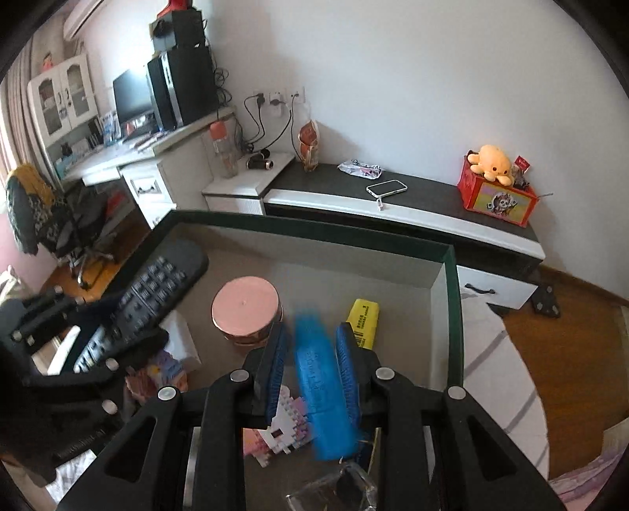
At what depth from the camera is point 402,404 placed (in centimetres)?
6.2

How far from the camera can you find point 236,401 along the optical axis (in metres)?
0.066

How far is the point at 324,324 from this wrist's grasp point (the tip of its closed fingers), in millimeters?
61

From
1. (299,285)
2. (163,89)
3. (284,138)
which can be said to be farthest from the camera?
(284,138)

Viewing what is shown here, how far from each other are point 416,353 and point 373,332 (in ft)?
0.128

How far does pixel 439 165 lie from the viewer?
88.5 centimetres

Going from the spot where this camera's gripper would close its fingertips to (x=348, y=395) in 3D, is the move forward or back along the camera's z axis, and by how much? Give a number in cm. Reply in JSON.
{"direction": "back", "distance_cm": 5.1}

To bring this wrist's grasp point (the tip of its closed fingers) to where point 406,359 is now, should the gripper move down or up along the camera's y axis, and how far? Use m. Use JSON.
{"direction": "down", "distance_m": 0.031}

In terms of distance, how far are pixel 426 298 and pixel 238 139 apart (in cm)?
117.9

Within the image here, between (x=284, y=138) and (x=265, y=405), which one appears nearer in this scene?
(x=265, y=405)

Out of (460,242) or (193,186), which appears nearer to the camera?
(460,242)

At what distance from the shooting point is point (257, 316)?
13.8cm

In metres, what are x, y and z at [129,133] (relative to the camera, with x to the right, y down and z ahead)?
(-1.190, -0.900, 1.085)

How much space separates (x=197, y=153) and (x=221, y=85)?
424 mm

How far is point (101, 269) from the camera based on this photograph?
51.45 inches

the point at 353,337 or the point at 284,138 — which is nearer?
the point at 353,337

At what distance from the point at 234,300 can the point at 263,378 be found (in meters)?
0.079

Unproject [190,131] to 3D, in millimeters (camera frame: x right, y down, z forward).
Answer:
(-474, -551, 765)

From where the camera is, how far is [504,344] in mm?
154

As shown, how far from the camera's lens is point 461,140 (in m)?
0.761

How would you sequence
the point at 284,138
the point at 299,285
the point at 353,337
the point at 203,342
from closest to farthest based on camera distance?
the point at 353,337 < the point at 203,342 < the point at 299,285 < the point at 284,138

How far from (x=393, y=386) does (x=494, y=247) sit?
35.13 inches

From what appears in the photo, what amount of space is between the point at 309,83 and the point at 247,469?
1140mm

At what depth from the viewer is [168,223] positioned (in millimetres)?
224

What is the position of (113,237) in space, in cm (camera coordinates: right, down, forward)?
(-161.1, -26.5, 149.6)

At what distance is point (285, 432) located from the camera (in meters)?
0.115

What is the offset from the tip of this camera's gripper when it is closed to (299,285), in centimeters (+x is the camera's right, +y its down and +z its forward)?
(-1.0, -2.2, 8.6)
